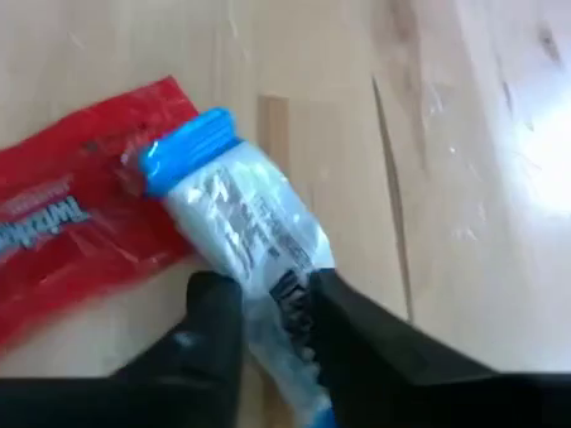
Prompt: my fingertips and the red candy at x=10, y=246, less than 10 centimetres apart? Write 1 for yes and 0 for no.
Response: 1

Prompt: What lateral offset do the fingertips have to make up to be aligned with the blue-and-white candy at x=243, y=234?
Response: 1.2 centimetres to the left

